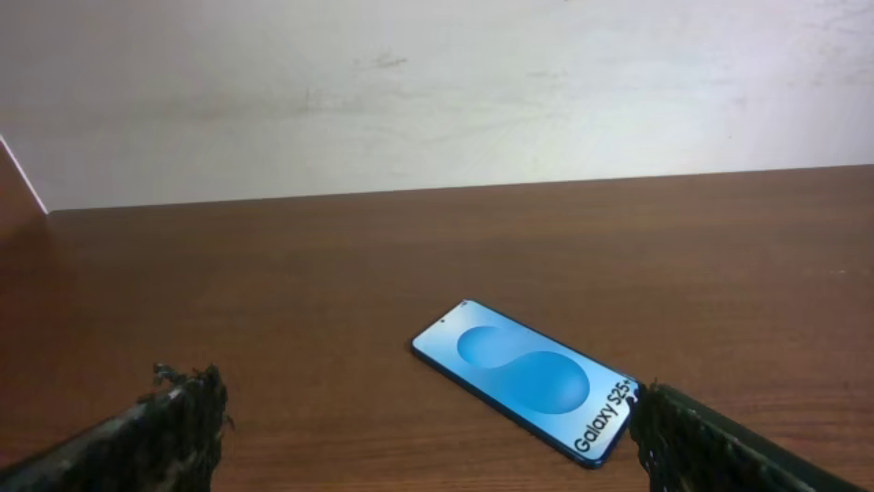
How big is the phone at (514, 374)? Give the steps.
True size ~ 15.8 cm
Opposite edges: (425, 330), (623, 429)
Apparent size = sqrt((623 - 425)**2 + (429 - 330)**2) = 221 px
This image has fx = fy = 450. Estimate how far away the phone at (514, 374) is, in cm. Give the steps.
Distance = focal length * true size / apparent size = 450 * 15.8 / 221 = 32.2 cm
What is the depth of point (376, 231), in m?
0.525
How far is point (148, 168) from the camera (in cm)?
60.3
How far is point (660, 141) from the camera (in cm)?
59.5
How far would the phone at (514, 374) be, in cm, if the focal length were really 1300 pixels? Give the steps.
Distance = focal length * true size / apparent size = 1300 * 15.8 / 221 = 92.9 cm
